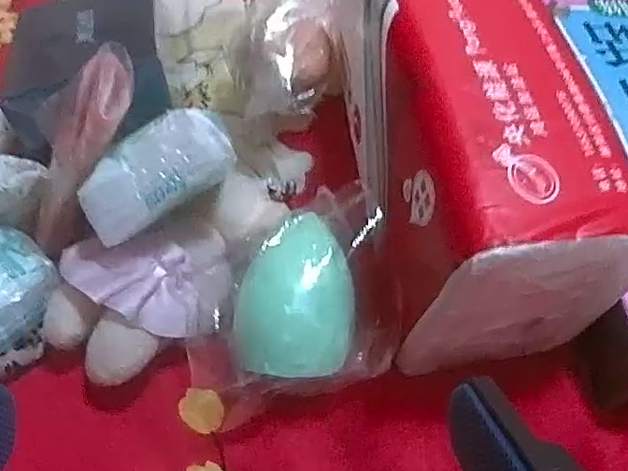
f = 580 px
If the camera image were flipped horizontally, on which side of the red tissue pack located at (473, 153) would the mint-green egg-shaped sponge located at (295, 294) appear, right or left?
Right.
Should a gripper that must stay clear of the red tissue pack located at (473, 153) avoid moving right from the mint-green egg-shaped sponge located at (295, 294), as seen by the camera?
Yes.
